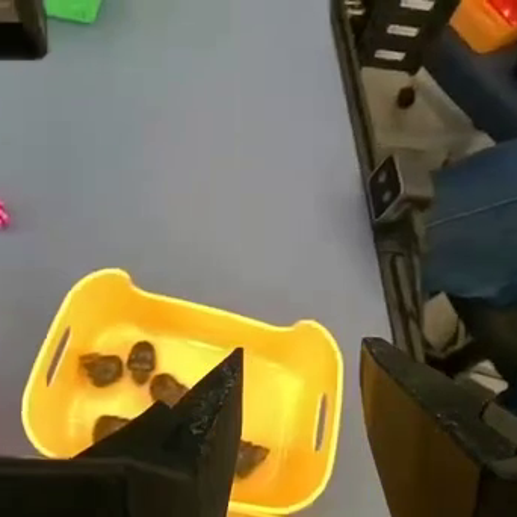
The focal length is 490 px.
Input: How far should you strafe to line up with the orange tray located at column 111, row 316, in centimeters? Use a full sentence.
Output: The sideways correction needed to align the end effector with the orange tray located at column 111, row 316 is 9.1 cm to the left.
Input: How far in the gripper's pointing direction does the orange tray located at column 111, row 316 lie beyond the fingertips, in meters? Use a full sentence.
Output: Looking down the gripper's axis, the fingertips are behind the orange tray located at column 111, row 316 by 0.173 m.
